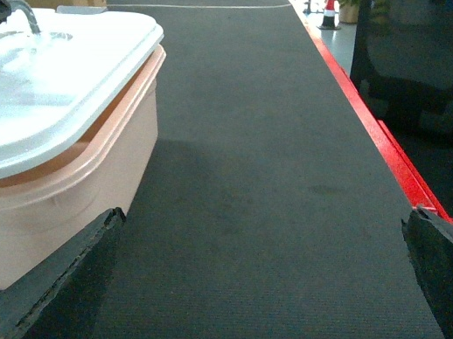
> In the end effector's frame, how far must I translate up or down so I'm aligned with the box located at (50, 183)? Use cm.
Move 6.3cm down.
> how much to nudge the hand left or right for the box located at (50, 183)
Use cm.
Around 12.2cm left.
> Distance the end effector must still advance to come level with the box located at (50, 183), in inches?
Still 3.8in.
